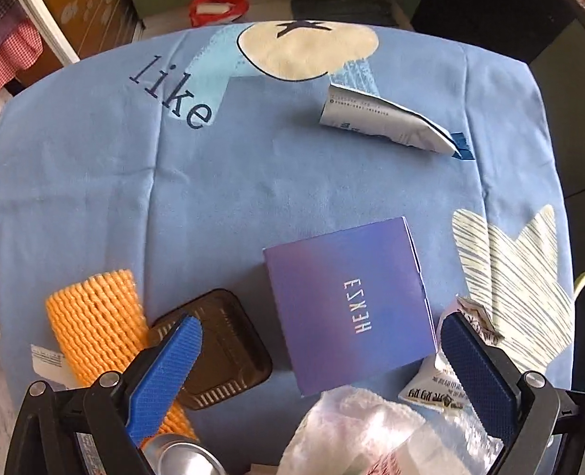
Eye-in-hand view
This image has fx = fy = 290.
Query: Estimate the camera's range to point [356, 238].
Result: 144 millimeters.
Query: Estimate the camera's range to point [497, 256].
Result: 202 millimeters.
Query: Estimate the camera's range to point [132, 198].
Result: 198 millimeters.
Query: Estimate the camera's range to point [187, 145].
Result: 206 millimeters.
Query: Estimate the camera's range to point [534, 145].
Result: 224 millimeters.
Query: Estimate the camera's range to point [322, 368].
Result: 133 millimeters.
